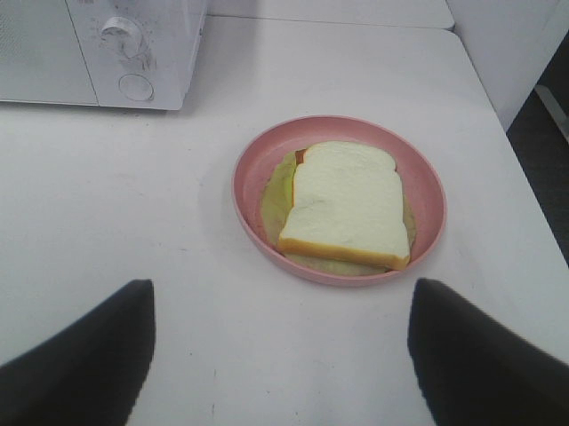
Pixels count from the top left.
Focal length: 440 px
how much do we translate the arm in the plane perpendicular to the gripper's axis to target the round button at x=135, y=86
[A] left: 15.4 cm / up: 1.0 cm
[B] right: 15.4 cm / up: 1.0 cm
A
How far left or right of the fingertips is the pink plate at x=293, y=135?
Right: 1.9 cm.
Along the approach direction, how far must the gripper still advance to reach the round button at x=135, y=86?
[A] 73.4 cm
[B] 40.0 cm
B
